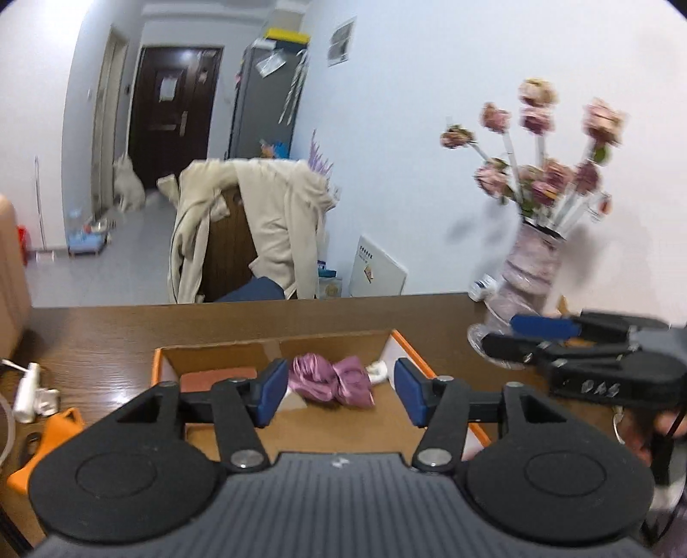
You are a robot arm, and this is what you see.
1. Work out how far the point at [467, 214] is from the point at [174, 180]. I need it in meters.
~0.960 m
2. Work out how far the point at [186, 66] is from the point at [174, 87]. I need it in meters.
~0.336 m
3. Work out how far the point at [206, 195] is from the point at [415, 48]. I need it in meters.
~1.075 m
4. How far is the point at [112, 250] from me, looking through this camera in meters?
~2.155 m
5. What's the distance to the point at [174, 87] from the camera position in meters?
~3.223 m
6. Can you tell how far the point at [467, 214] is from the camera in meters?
~0.967 m
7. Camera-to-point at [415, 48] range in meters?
~1.087 m
